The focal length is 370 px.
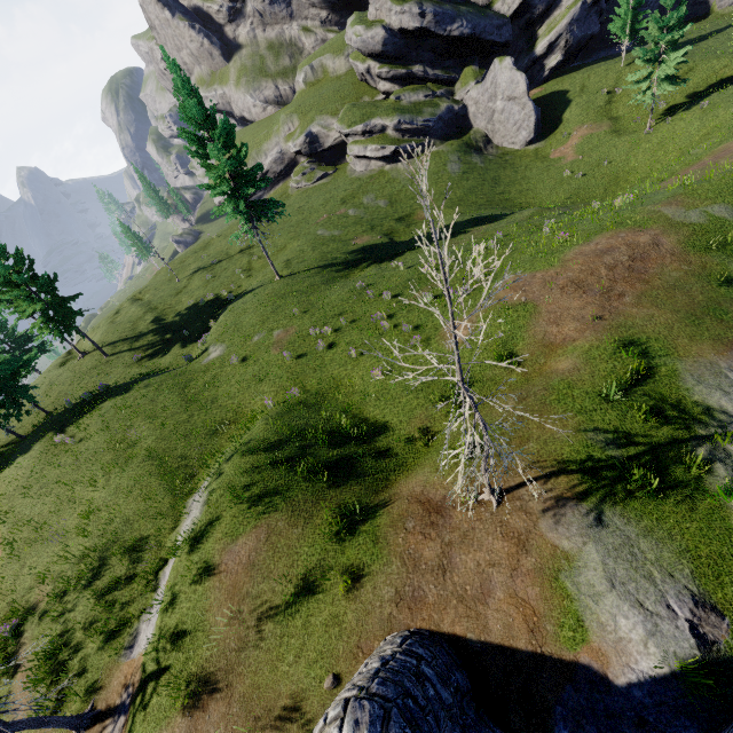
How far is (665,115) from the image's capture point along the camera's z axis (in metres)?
34.8

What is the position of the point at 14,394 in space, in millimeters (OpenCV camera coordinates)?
(-22702, 1809, 23625)

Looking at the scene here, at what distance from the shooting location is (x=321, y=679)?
8781 millimetres

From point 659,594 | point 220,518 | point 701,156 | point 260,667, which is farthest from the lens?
point 701,156

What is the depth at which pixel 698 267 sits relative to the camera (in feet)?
50.3

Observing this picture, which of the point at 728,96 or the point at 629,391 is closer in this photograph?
the point at 629,391

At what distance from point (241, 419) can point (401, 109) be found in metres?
42.1

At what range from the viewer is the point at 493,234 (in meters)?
28.1

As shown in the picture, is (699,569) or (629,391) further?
(629,391)

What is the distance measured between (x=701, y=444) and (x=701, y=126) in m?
33.3

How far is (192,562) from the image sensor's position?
37.8 feet

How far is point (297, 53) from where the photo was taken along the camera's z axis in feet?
196

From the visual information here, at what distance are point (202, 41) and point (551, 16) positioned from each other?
52340 millimetres

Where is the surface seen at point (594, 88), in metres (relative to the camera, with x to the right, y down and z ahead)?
(25.79, -31.35, 41.38)

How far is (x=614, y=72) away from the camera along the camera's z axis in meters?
41.0

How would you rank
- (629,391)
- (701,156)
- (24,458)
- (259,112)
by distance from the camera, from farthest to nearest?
(259,112)
(701,156)
(24,458)
(629,391)

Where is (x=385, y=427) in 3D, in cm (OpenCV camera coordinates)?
(78, 254, 1517)

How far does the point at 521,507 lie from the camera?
9.84 metres

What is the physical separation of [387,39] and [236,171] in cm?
3094

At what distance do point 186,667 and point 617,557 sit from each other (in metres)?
11.3

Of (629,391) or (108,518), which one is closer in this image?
(629,391)

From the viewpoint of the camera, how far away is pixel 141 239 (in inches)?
2940

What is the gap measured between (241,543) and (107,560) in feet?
25.9
